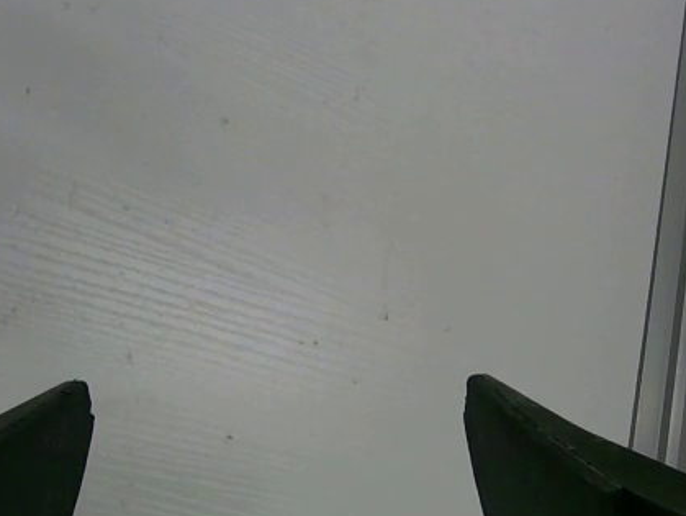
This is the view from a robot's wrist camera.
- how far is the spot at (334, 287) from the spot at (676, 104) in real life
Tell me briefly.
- Roughly 12.4 inches.
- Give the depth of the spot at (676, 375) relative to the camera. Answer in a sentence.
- It's 17.2 inches away.
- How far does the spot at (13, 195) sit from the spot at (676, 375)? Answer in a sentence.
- That's roughly 16.2 inches.
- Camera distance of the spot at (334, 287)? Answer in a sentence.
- The depth is 12.6 inches.
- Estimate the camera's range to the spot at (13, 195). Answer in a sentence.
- It's 10.3 inches away.
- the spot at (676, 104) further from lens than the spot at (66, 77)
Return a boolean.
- True
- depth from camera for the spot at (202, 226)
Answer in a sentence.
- It's roughly 11.6 inches from the lens.
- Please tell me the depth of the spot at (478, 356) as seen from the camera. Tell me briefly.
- Approximately 13.8 inches.
